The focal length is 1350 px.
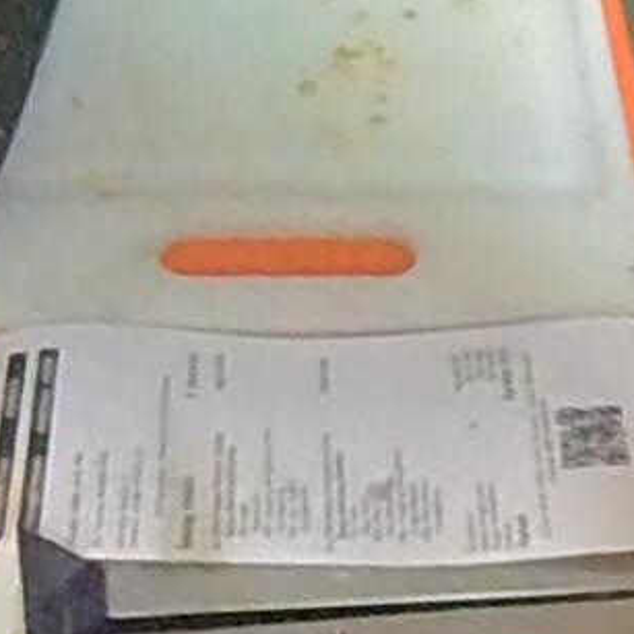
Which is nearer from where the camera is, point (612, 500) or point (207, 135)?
point (612, 500)

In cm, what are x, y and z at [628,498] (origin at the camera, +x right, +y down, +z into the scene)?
(9.6, 5.6, 41.7)

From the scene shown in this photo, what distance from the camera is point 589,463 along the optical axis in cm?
42.1

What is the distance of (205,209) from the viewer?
0.458m

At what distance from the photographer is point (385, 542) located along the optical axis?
1.358 ft

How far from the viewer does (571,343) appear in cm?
44.1

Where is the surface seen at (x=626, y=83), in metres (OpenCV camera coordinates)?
(0.117, -0.088, 0.500)

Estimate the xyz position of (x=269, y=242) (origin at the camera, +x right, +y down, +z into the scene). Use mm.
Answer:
(-16, -25, 454)

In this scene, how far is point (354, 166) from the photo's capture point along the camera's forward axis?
0.467 metres

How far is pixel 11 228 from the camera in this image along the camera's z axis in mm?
447

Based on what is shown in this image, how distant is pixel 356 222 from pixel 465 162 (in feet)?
0.152

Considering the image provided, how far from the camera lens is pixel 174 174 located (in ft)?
1.521

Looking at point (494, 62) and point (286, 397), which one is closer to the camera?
point (286, 397)

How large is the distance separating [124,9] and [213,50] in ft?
0.120

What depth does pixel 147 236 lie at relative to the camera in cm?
45.3

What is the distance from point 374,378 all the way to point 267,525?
0.060 meters

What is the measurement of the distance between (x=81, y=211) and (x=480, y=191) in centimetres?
13.7

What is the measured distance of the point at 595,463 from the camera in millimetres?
421

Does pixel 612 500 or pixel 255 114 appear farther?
pixel 255 114

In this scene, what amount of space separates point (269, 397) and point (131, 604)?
0.251ft

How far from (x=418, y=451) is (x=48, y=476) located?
11.3 centimetres
